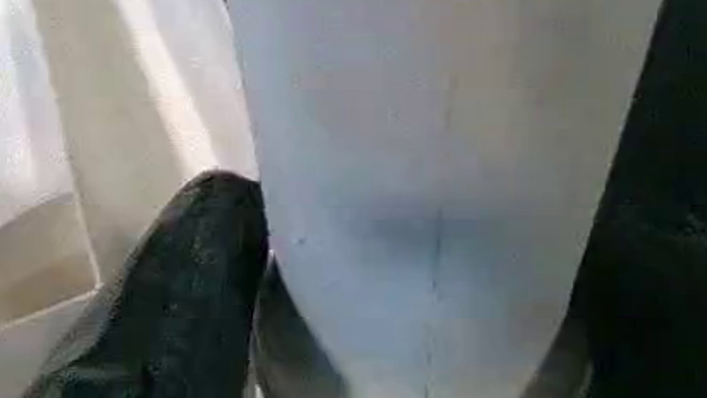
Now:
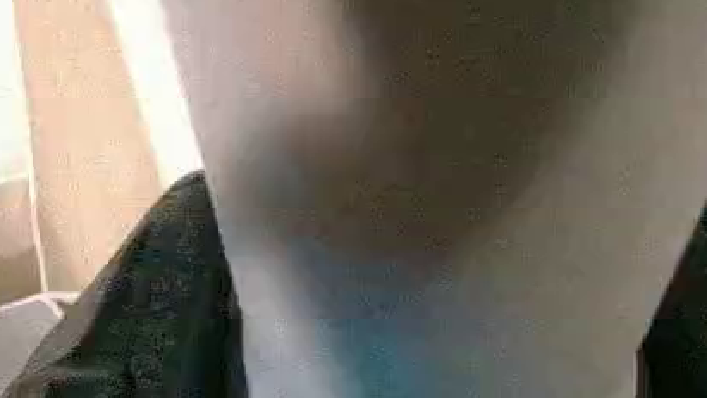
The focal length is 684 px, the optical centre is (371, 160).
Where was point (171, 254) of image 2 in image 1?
on the gripper
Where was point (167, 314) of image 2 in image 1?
on the gripper
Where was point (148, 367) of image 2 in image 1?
on the gripper
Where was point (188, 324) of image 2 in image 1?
on the gripper
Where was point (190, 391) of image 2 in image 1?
on the gripper
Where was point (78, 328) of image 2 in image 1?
on the gripper
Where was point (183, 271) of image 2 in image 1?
on the gripper
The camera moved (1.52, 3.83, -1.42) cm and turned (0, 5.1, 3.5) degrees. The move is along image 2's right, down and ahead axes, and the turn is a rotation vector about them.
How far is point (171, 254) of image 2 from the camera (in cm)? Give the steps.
Same point in image 1: it moves with the camera, so can't triangulate
Estimated depth: about 7.8 cm
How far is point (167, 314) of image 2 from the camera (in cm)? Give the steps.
Same point in image 1: it moves with the camera, so can't triangulate
Estimated depth: about 7.1 cm
